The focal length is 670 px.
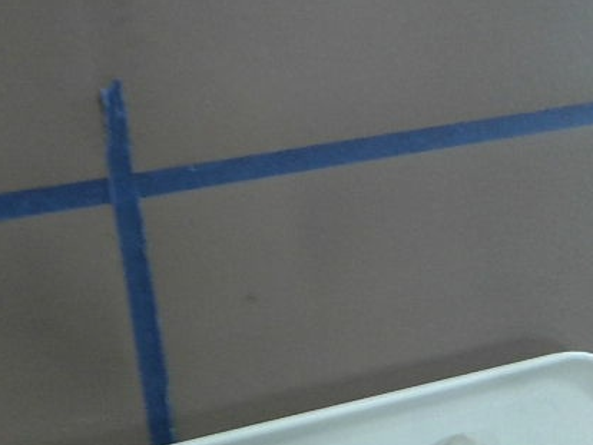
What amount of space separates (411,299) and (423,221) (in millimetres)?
33

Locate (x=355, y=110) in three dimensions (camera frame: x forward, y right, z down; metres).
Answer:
(0.276, 0.024, -0.046)

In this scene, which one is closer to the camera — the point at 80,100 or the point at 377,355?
the point at 80,100

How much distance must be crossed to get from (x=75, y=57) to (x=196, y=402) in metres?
0.136

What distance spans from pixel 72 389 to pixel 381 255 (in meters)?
0.129

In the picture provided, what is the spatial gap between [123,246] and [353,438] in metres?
0.116

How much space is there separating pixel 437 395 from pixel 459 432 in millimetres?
19

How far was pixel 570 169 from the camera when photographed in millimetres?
302

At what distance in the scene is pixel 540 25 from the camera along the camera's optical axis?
305 mm

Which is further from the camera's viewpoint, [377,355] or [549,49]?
[549,49]

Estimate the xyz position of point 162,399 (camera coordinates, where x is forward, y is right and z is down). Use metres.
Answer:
(0.244, -0.049, 0.066)

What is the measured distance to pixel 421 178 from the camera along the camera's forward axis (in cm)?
28.1

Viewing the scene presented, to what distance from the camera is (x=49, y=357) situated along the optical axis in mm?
235

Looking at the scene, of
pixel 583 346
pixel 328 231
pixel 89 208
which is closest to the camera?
pixel 89 208

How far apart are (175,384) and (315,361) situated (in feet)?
0.180

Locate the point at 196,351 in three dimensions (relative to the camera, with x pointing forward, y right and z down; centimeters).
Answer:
(24.9, -3.7, 4.8)

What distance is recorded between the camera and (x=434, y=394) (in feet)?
0.882

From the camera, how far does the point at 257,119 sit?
0.867 feet

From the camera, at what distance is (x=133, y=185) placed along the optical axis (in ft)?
0.816

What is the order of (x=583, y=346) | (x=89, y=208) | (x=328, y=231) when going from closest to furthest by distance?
(x=89, y=208) → (x=328, y=231) → (x=583, y=346)

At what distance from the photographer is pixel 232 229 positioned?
0.845 ft

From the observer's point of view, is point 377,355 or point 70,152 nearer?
point 70,152

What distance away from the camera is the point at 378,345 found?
269 mm
